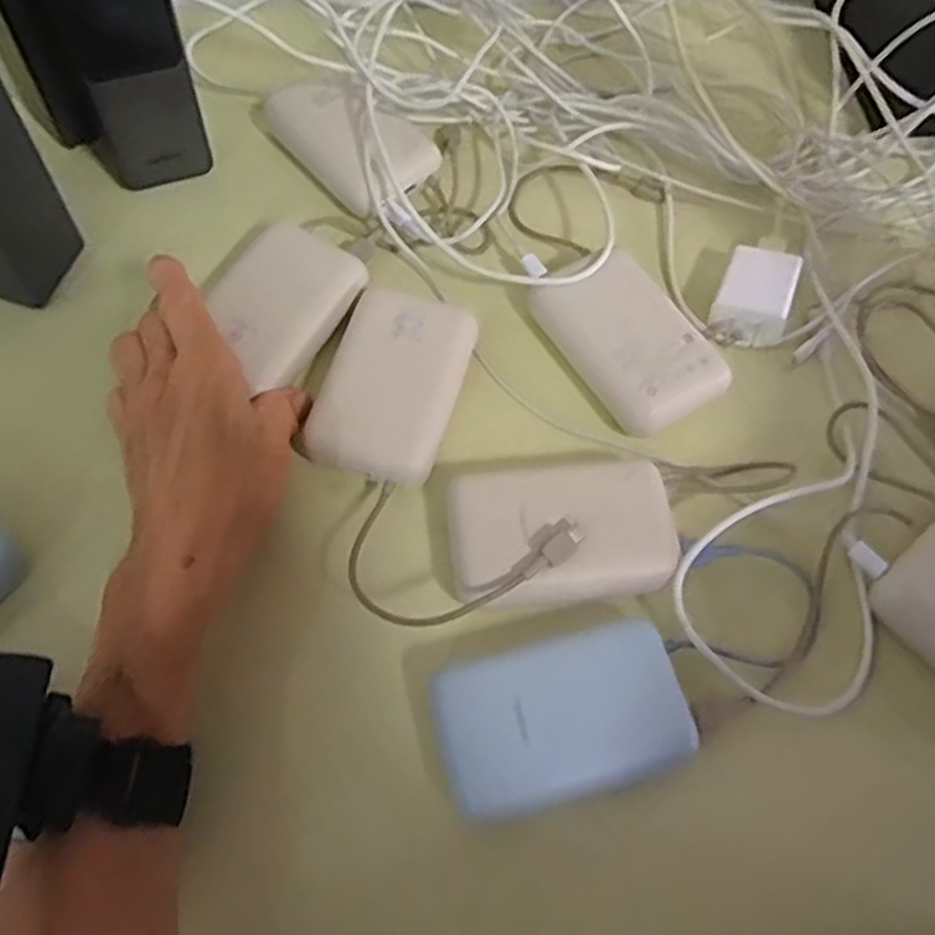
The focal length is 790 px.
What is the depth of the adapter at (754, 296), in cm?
42.8
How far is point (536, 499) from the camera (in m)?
0.348
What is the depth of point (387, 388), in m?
0.382
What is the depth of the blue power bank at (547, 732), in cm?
32.9
